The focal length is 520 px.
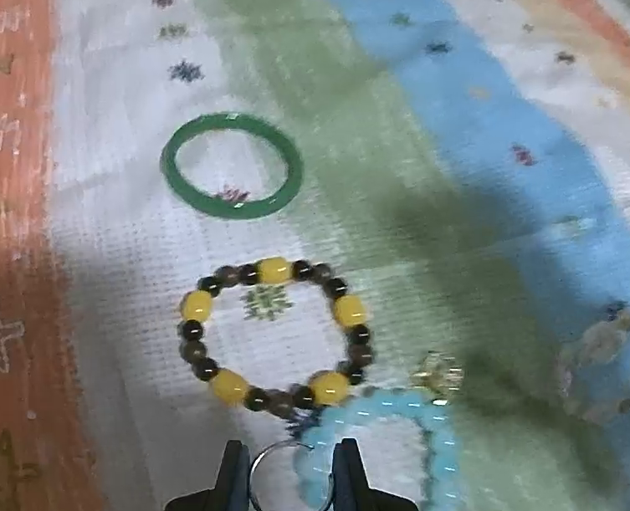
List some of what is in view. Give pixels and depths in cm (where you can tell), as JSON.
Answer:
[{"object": "thin silver ring", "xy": [288, 484]}, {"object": "green bangle", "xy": [233, 164]}, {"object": "pale whitish bead bracelet", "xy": [608, 367]}, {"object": "pale blue bead bracelet", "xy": [437, 451]}, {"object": "small gold charm", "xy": [438, 377], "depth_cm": 21.7}, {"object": "yellow-and-dark bead bracelet", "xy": [275, 334]}]

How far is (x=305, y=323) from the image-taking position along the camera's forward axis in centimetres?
22.2

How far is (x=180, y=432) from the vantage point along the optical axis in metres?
0.185

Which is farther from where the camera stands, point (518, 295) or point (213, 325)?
point (518, 295)

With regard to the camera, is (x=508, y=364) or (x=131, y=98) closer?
(x=508, y=364)

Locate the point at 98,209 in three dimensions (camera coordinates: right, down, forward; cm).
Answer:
(-10.7, -2.5, 24.0)

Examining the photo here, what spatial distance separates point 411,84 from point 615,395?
9.32 inches

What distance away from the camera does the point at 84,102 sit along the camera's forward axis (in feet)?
0.940

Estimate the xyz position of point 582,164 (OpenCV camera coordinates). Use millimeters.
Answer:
(188, -70, 326)

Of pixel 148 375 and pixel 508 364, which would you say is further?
pixel 508 364

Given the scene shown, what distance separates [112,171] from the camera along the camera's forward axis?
0.256 m

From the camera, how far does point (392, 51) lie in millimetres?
365

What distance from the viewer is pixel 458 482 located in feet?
0.623

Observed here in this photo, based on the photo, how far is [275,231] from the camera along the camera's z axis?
0.250 meters

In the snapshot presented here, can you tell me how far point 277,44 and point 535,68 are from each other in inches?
8.66

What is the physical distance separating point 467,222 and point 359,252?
0.226 ft

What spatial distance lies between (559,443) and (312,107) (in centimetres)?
23.4

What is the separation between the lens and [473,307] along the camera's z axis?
0.243 metres
